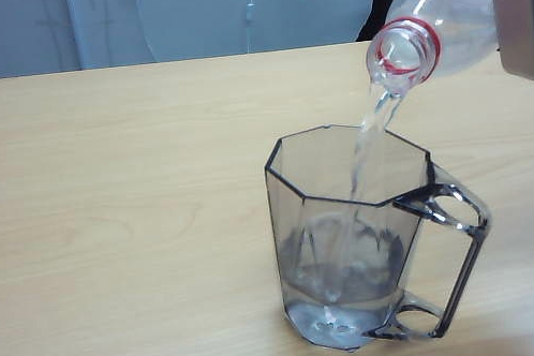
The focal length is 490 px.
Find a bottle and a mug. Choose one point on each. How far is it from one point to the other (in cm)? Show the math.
Bottle: at (439, 30), depth ≈ 23.3 cm
Mug: at (343, 248), depth ≈ 22.5 cm
Offset in the image plane ≈ 11.3 cm
Depth offset = 23.3 − 22.5 = 0.8 cm
Distance = √(offset in the image plane² + depth offset²) = √(11.3² + 0.8²) = 11.3 cm
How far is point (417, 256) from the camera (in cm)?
33.3
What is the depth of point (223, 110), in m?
0.541
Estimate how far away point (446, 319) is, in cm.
23.8
